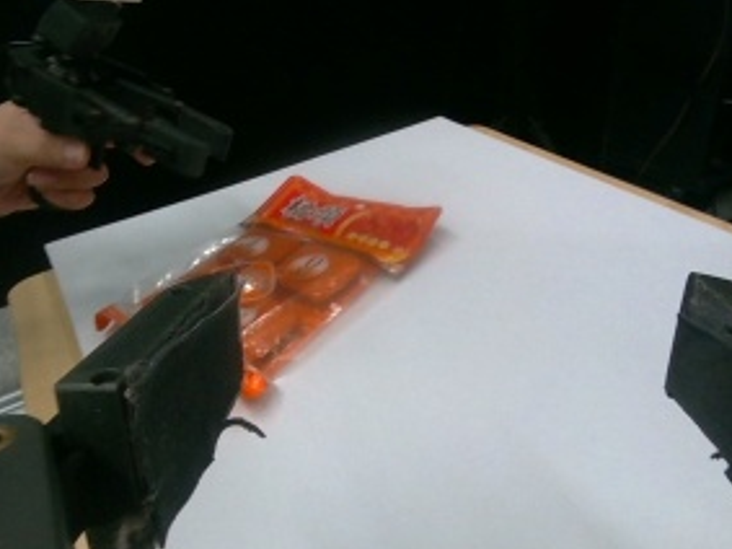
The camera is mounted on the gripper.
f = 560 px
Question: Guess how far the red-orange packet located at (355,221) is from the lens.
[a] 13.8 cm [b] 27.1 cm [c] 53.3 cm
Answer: [c]

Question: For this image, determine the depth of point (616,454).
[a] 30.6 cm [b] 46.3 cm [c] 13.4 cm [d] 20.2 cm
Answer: [a]

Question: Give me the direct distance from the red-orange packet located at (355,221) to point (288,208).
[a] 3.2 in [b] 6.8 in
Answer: [a]

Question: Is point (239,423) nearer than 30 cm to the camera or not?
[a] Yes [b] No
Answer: [b]

